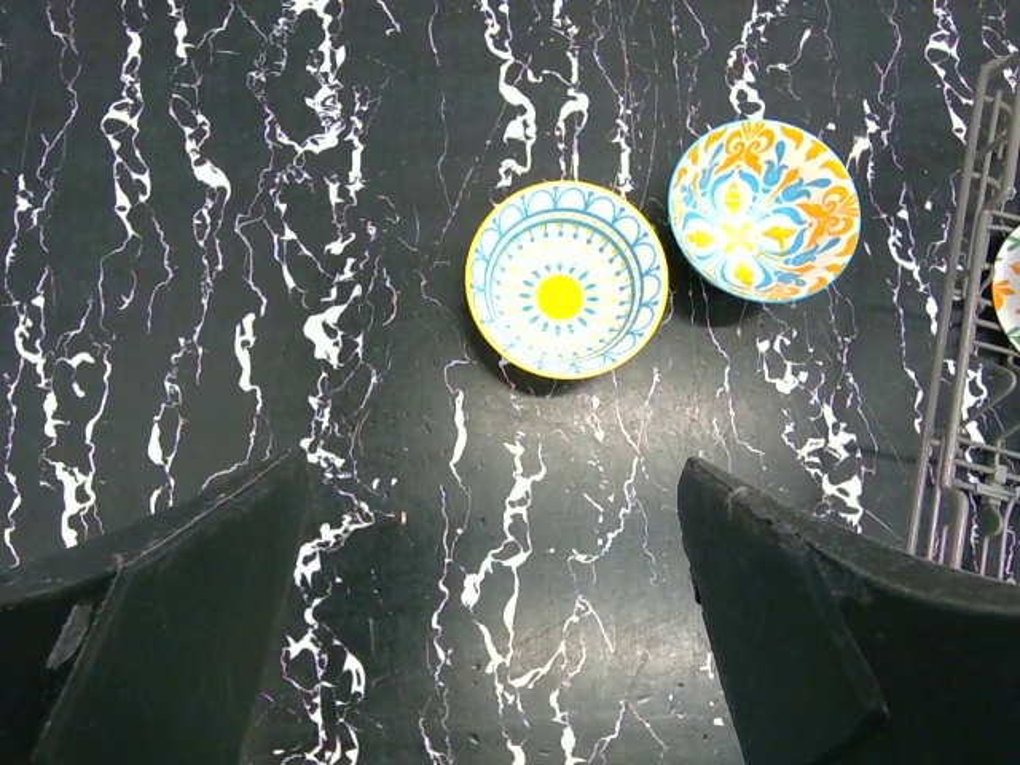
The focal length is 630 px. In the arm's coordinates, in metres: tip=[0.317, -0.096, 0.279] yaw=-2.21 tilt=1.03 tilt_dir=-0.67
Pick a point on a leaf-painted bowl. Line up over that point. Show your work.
Leaf-painted bowl: pixel (564, 278)
Spot straight below the gripper: (473, 478)
Error right in the picture ≈ 0.060 m
Error up in the picture ≈ 0.133 m
Picture right, in the arm's axes = (cos(yaw), sin(yaw)) = (cos(-2.21), sin(-2.21)) = (-0.597, -0.803)
Picture up, in the arm's axes = (-sin(yaw), cos(yaw)) = (0.803, -0.597)
Move = error right × picture right + error up × picture up = 0.060 × (-0.597, -0.803) + 0.133 × (0.803, -0.597) = (0.071, -0.128) m
Target = tip + move = (0.317, -0.096) + (0.071, -0.128) = (0.388, -0.224) m
Distance to move = √(0.071² + (-0.128)²) = 0.146 m
Lined up before the move (within 0.02 m)? 0.146 ≥ 0.02, so no
